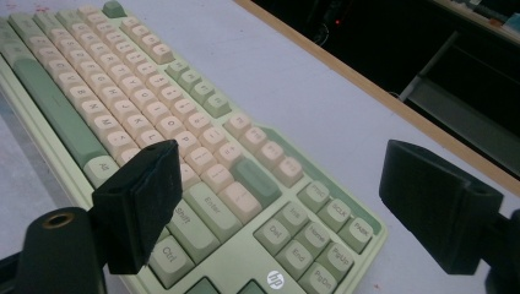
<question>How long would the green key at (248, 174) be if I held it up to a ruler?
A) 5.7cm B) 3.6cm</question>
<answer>B)</answer>
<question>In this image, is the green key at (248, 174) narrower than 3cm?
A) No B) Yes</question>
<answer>B)</answer>
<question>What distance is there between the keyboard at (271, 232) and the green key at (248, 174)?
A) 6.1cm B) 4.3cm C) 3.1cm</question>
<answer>B)</answer>
